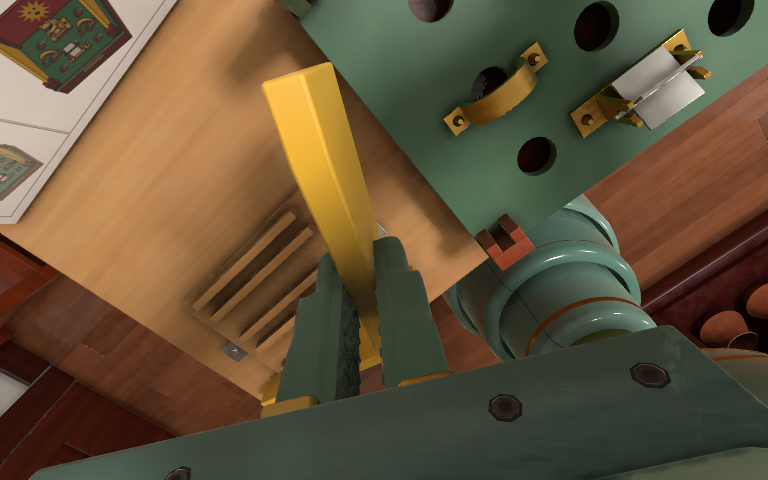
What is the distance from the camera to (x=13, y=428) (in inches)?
46.82

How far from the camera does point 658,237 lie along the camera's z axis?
1.282 meters

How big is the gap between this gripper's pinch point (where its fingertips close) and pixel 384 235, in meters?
0.216

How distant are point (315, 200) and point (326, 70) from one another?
6.1 cm

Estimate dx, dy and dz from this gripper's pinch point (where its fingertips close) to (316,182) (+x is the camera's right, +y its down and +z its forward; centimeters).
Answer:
(-0.9, -2.4, -5.8)

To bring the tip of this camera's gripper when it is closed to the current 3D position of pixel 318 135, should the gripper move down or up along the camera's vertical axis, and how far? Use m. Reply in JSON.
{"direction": "up", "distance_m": 0.034}

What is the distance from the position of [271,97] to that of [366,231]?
0.061m

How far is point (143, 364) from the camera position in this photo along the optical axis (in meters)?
1.403

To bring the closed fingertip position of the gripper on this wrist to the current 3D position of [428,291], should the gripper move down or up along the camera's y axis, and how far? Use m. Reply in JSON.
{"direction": "down", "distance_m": 0.043}

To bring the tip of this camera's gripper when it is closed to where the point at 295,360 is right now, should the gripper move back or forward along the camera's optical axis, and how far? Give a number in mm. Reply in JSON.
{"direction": "back", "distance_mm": 57}

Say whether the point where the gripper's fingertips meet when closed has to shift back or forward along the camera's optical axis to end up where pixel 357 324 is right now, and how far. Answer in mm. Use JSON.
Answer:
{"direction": "back", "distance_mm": 24}

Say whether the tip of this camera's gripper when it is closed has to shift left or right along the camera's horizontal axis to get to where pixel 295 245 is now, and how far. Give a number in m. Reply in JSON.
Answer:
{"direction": "left", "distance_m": 0.072}

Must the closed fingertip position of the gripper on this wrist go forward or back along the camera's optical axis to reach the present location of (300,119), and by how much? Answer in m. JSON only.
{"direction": "back", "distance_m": 0.066}

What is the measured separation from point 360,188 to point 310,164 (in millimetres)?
65

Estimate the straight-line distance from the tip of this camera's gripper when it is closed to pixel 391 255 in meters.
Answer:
0.023

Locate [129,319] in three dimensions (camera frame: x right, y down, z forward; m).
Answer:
(-0.864, 0.270, 1.318)

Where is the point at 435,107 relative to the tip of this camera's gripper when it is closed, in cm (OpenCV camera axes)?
(4.4, -10.4, 12.3)

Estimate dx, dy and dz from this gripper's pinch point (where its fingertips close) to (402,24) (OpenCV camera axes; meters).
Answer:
(0.019, -0.150, 0.100)

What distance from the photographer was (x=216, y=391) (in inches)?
58.06

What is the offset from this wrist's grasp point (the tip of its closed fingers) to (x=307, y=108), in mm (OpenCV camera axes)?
(-10, -39, -67)
